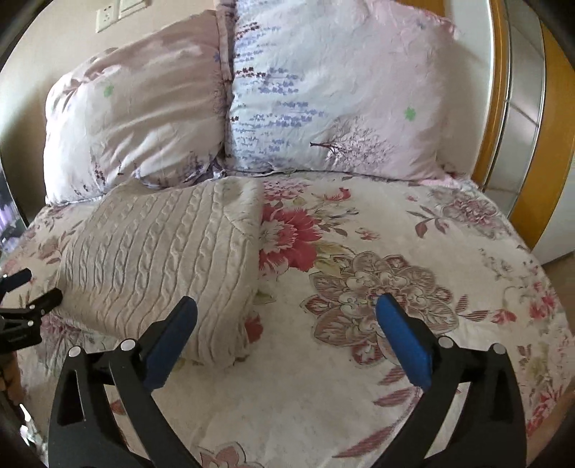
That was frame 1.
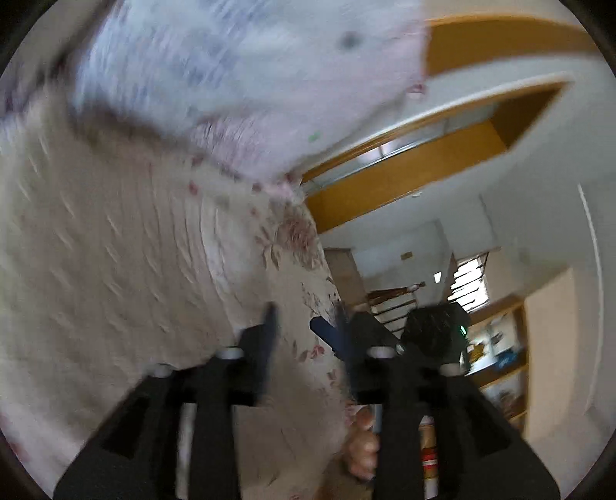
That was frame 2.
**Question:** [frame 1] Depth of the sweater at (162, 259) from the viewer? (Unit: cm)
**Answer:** 16.7 cm.

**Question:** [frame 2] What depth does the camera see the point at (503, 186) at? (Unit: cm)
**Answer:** 243.8 cm.

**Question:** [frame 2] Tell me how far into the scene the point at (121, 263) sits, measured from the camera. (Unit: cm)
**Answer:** 13.2 cm.

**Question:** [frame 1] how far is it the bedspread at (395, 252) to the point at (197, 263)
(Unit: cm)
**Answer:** 20.8 cm.

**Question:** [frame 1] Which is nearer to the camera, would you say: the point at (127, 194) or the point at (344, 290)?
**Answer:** The point at (344, 290).

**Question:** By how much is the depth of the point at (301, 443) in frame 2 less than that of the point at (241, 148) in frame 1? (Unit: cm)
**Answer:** 14.3 cm.

